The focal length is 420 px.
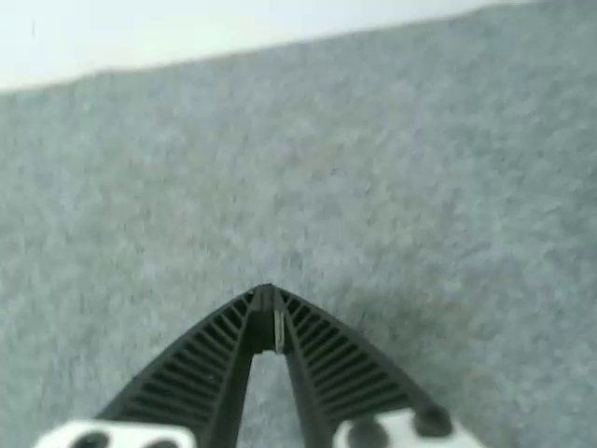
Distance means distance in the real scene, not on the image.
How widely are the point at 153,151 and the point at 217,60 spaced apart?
14.0 cm

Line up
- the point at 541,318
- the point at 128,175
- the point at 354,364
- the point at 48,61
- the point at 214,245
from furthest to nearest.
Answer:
the point at 48,61 → the point at 128,175 → the point at 214,245 → the point at 541,318 → the point at 354,364

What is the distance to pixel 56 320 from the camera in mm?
254

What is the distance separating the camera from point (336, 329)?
0.351ft

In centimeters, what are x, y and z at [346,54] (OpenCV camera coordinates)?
(4.9, -16.8, 41.9)

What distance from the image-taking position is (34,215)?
311mm

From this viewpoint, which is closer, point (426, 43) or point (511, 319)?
point (511, 319)

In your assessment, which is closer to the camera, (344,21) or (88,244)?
(88,244)

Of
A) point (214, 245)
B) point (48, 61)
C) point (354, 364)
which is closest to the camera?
point (354, 364)

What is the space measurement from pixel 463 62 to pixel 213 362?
39.1 cm

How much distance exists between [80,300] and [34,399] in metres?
0.060

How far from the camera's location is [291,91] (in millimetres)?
387

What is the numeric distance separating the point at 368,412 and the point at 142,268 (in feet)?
0.741

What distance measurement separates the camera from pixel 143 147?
35.2cm

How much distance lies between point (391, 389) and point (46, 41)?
458 mm

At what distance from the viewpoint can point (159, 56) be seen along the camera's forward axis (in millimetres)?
430

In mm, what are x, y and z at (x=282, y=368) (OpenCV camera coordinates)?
(-8, 78, 227)

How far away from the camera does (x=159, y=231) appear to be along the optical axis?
0.961 feet

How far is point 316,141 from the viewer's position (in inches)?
13.44

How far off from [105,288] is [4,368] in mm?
67

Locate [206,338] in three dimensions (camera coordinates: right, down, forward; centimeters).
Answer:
(-2.2, 2.8, 10.4)

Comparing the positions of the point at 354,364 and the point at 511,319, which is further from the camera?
the point at 511,319

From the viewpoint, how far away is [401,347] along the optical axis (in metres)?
0.230
